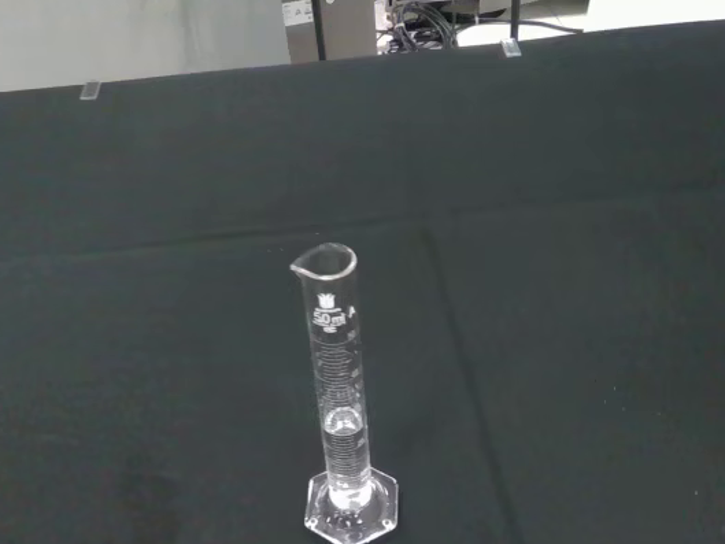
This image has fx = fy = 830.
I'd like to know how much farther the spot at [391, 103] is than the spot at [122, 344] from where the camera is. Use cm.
~27 cm
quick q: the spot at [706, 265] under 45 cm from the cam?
Nope
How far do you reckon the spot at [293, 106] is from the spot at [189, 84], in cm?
~14 cm
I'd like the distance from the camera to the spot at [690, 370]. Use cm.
~59 cm
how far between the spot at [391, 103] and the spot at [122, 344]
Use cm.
~42 cm
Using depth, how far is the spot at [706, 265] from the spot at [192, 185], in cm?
~47 cm
